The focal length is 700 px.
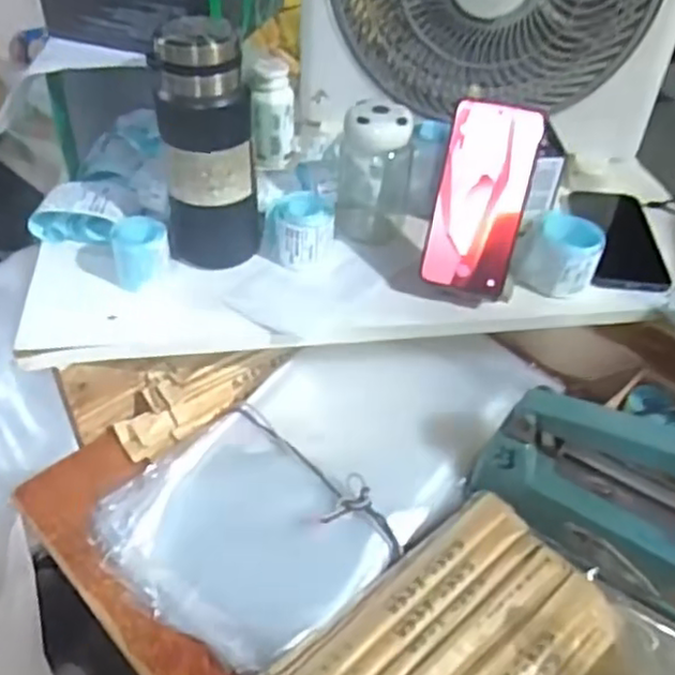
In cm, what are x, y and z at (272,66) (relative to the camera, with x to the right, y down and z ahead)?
(-6.9, -28.8, 74.7)

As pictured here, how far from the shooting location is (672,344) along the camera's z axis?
667 mm

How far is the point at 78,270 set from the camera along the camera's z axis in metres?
0.643

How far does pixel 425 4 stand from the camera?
70.9cm

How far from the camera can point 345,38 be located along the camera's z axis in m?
0.767

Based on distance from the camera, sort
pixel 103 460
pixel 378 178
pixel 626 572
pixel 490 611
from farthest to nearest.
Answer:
pixel 378 178 > pixel 103 460 > pixel 626 572 > pixel 490 611

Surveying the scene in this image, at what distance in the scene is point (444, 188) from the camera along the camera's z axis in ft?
2.024

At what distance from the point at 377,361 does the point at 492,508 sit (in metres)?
0.194

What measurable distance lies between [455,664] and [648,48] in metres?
0.613

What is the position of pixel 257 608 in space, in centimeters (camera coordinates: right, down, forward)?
(-6.0, 20.5, 53.2)

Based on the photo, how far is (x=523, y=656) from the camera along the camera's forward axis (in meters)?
0.494

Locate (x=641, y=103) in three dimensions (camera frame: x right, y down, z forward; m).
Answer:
(0.326, -0.251, 0.753)

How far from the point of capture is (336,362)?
696 millimetres

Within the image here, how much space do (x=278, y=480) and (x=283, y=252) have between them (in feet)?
0.704

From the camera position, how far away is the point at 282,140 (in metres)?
0.787

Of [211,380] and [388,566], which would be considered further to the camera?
[211,380]

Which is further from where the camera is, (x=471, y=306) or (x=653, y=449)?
(x=471, y=306)

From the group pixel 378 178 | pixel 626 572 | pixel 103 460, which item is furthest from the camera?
pixel 378 178

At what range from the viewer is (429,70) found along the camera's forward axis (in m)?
0.755

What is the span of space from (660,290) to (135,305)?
1.612 feet

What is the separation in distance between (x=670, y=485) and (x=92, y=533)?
1.537 ft

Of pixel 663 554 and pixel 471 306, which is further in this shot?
pixel 471 306

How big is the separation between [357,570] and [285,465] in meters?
0.108
